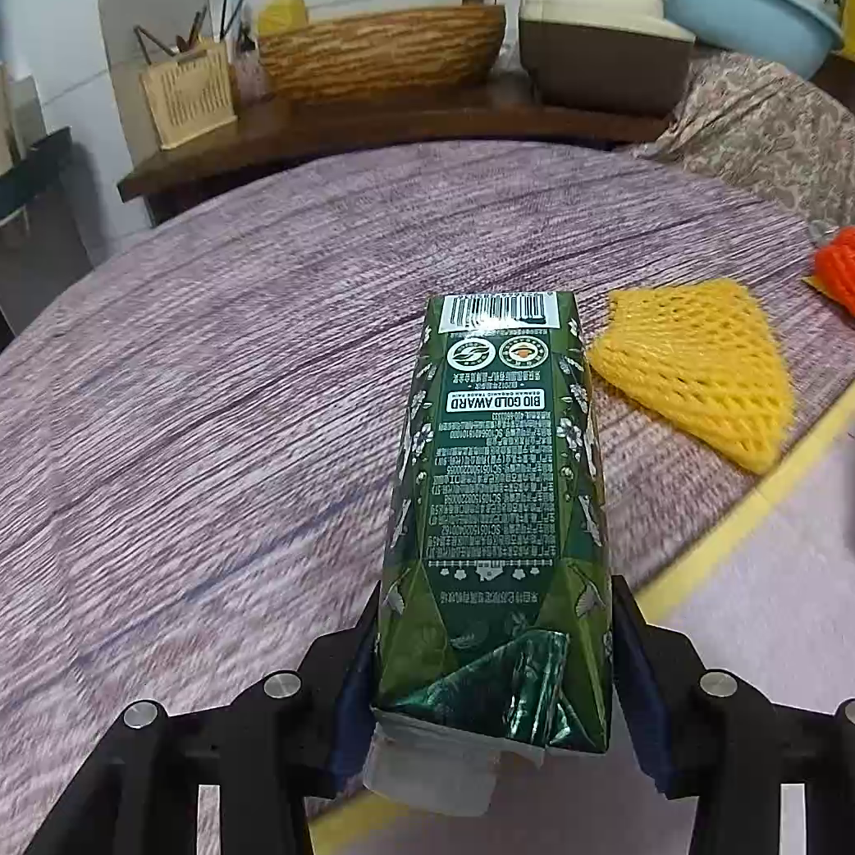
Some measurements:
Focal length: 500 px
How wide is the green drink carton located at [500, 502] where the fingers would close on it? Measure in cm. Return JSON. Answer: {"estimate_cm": 4.5}
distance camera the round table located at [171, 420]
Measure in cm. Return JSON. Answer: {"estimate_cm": 19.0}
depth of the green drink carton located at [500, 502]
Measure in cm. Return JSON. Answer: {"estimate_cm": 10.1}
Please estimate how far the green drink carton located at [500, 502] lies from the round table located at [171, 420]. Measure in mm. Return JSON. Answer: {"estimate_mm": 175}
